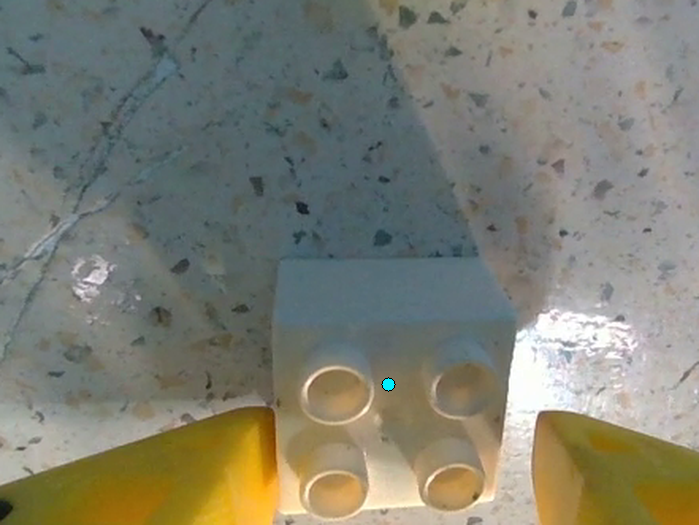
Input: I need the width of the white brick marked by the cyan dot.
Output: 3.0 centimetres.
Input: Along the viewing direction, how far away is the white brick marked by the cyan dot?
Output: 8.0 centimetres.
